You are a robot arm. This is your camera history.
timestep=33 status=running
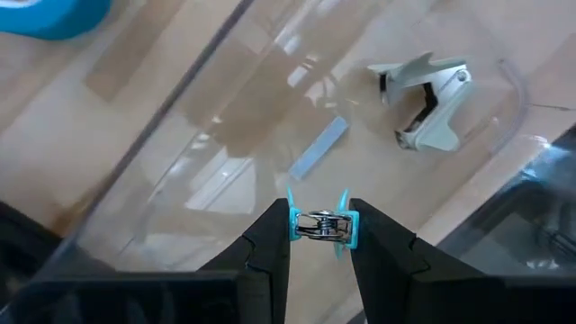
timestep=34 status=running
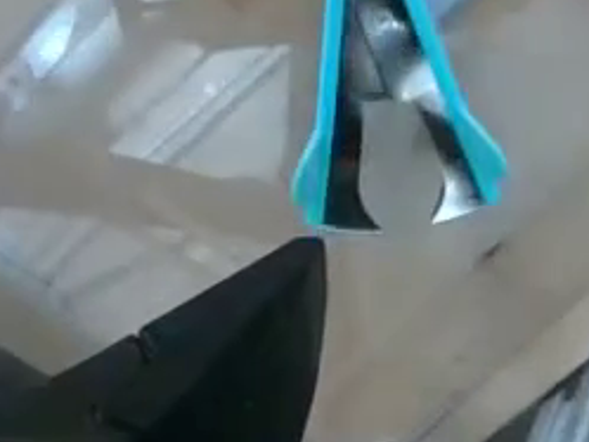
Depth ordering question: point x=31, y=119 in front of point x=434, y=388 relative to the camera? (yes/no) yes
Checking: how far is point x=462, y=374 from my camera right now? roughly 227mm
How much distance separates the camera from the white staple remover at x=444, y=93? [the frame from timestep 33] roughly 147mm
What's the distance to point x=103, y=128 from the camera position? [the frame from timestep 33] roughly 156mm
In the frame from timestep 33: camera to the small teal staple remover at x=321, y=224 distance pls roughly 93mm
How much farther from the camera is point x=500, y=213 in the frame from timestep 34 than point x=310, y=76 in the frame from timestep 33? 40mm
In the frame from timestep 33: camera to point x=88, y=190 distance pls roughly 167mm
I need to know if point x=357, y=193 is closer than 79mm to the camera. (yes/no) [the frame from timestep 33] no
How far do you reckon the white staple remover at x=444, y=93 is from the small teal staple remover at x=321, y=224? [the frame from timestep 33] roughly 103mm
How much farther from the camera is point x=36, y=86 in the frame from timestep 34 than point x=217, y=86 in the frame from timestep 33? 29mm
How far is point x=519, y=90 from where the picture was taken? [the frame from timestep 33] roughly 176mm
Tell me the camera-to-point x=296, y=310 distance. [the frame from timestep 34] roughly 92mm
